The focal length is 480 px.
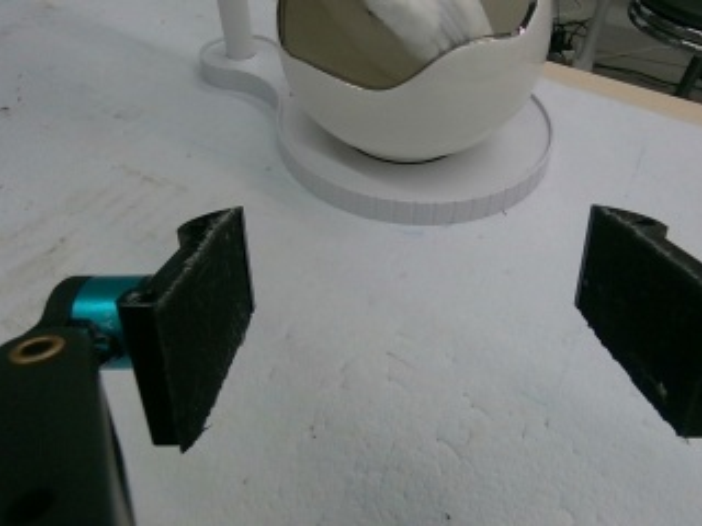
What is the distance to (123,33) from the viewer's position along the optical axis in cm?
39.9

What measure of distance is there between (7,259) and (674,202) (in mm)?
343

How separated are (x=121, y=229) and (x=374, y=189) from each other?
128 mm

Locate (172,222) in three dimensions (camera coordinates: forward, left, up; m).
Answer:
(0.247, 0.090, 0.021)

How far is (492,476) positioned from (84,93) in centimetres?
34.6

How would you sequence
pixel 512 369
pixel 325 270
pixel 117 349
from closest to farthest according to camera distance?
1. pixel 117 349
2. pixel 512 369
3. pixel 325 270

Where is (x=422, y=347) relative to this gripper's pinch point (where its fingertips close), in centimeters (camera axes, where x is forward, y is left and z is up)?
(8.5, -1.5, -2.9)

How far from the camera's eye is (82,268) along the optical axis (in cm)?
22.8

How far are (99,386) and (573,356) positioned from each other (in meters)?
0.180

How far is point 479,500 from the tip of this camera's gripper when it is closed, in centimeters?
9.0

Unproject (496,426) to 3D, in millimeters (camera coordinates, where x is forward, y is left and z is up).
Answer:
(173, -54, -60)

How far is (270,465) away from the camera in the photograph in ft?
0.545

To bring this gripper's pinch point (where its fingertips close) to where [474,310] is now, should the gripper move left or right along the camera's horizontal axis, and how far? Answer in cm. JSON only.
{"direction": "right", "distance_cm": 4.0}

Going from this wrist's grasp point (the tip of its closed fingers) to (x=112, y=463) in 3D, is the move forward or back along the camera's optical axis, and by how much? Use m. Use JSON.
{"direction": "back", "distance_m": 0.060}

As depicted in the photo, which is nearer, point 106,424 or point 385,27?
point 106,424

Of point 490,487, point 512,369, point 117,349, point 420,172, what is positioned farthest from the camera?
point 420,172

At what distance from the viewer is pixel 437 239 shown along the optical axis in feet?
0.778

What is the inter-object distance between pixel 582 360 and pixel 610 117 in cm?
20.2

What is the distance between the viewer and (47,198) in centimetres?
26.1

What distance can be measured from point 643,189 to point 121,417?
28.2cm

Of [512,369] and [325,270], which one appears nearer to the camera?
[512,369]

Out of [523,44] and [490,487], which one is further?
[523,44]

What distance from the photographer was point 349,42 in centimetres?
20.8

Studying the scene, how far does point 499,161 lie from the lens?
0.260 meters

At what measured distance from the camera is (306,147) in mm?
268

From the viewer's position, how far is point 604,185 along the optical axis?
265 millimetres

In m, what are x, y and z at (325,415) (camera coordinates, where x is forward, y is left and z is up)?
(0.178, 0.009, -0.057)
